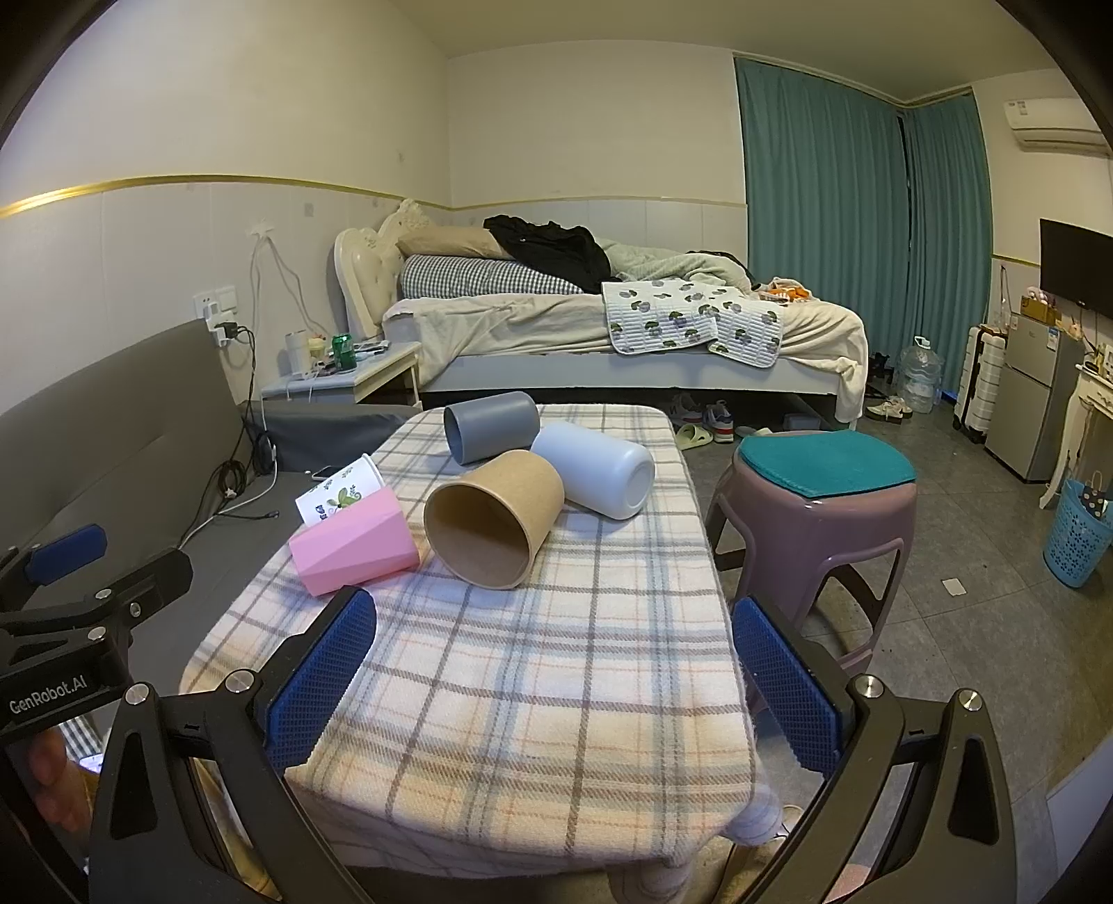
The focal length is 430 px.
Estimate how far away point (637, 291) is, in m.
1.494
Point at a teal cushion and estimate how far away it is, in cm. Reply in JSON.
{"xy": [817, 466], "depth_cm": 52.8}
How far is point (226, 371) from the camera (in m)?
0.953
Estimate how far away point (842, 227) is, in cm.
230.6
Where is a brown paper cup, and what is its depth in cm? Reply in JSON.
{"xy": [488, 522], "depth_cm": 36.8}
